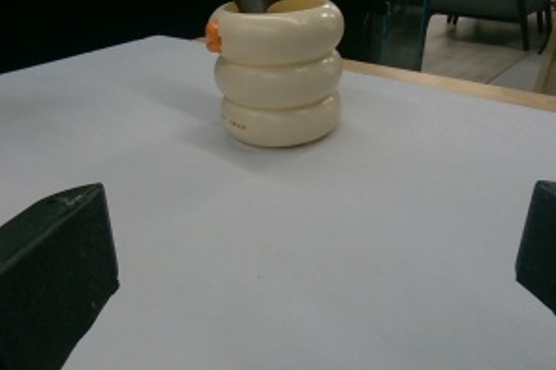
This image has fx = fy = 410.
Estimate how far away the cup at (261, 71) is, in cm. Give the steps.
Real size: about 9.5 cm
Edge pixels: (215, 71), (340, 71)
Apparent size = 340 - 215 = 125 px
Depth = focal length * real size / apparent size = 410 * 9.5 / 125 = 31.2 cm
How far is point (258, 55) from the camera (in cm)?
28.0
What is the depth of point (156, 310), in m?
0.196
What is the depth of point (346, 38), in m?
1.539
